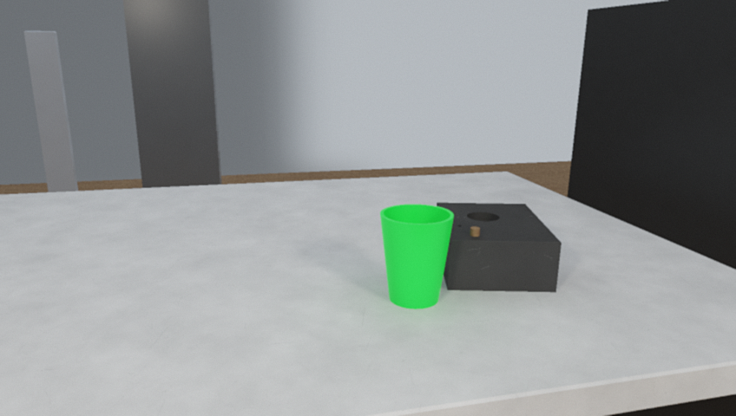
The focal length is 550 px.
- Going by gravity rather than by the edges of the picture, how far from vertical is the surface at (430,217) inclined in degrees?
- 7 degrees
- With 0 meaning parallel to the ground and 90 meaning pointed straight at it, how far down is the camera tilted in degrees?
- 16 degrees
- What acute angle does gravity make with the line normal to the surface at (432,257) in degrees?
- 83 degrees
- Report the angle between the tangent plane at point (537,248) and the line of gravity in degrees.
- 0 degrees
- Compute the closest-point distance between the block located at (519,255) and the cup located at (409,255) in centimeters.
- 1.0 cm
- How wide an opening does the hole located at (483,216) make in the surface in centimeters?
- 3.5 cm
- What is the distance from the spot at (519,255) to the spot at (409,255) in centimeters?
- 11.9 cm
